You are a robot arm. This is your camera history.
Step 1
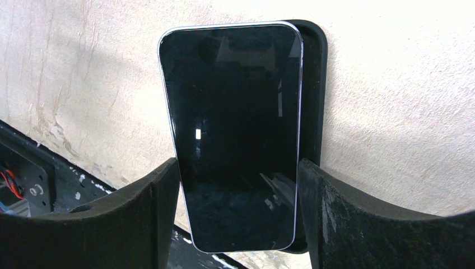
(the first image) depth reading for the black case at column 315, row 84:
0.130 m
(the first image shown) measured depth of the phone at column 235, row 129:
0.135 m
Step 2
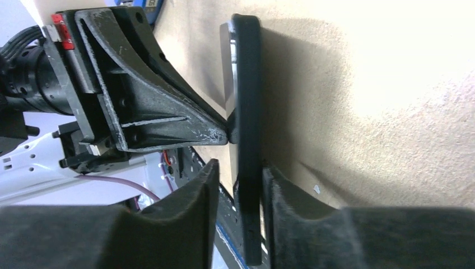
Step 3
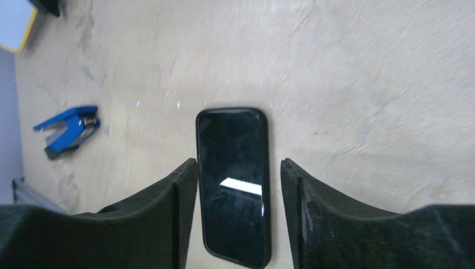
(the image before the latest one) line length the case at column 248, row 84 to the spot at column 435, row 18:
0.072 m
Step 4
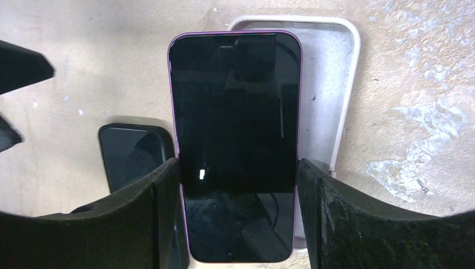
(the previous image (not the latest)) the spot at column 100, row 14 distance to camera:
0.325 m
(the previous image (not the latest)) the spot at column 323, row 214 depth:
0.075 m
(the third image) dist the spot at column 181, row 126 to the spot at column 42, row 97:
0.362 m
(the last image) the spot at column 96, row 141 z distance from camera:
0.237 m
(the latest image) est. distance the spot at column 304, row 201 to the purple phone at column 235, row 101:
0.065 m
